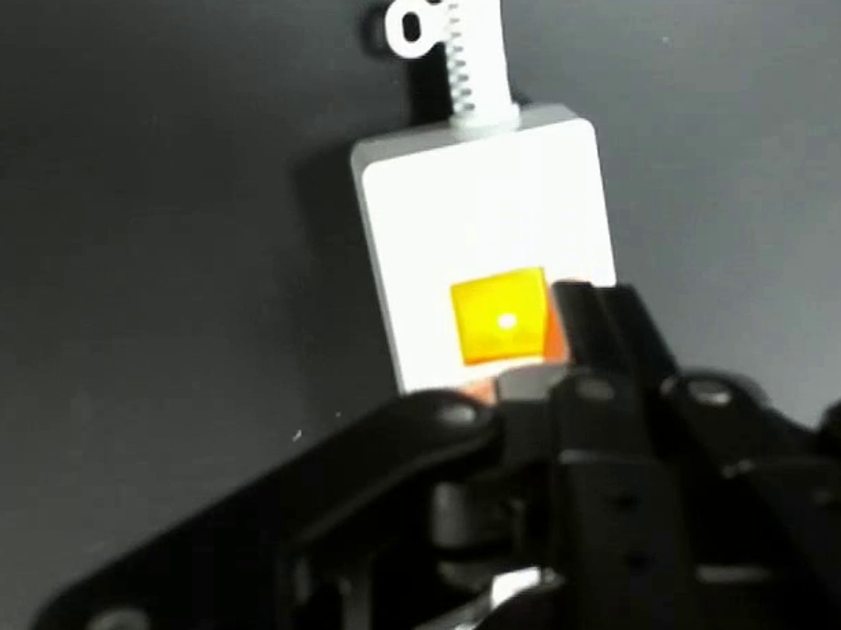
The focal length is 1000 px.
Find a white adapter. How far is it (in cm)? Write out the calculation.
Location: (481, 197)
Endpoints: (375, 270), (606, 221)
Apparent span = sqrt((606 - 375)^2 + (270 - 221)^2) = 236 px
Real span ≈ 5.0 cm
Depth = focal length * real span / apparent span = 1000 * 5.0 / 236 = 21.2 cm
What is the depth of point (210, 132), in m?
0.233
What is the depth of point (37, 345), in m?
0.239
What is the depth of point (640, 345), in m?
0.144
